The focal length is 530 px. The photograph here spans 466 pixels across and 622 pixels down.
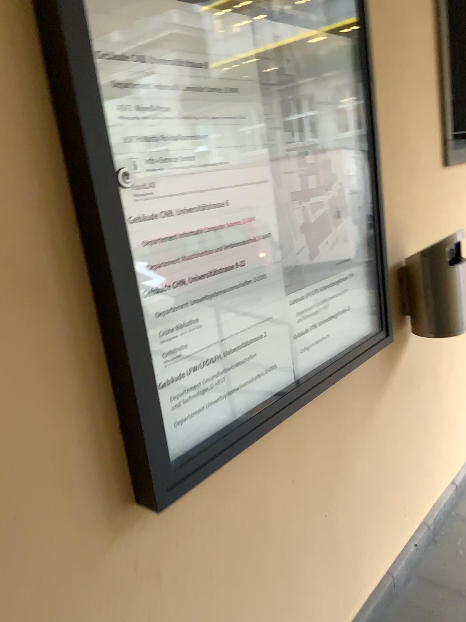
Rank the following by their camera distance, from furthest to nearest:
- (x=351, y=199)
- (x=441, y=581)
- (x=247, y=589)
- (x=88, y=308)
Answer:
(x=441, y=581), (x=351, y=199), (x=247, y=589), (x=88, y=308)

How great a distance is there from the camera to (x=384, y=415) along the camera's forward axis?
68.4 inches

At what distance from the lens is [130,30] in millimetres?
859

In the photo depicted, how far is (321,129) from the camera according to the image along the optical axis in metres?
1.33

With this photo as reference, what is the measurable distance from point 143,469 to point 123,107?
60 centimetres

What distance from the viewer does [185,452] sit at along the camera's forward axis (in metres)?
1.00

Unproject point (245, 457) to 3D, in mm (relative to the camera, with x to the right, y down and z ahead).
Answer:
(27, 329, 1197)

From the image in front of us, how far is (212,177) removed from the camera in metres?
1.02

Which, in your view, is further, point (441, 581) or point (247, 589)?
point (441, 581)

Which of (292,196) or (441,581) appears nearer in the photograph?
(292,196)

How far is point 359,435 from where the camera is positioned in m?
1.61

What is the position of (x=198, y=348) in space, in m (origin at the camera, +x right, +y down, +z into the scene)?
(-0.07, 0.07, 1.01)

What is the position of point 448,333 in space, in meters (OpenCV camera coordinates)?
(0.70, 0.07, 1.72)

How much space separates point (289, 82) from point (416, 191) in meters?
0.91

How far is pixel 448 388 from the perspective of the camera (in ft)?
6.85

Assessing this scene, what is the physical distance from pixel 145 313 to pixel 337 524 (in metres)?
0.97

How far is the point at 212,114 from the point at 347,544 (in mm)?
1257

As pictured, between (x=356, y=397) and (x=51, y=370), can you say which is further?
(x=356, y=397)

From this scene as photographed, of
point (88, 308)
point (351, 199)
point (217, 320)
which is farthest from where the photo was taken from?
point (351, 199)

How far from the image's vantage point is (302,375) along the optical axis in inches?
51.0

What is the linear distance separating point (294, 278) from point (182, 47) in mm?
556

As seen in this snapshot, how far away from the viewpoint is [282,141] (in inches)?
46.7

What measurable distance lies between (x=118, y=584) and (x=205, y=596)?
0.25 m
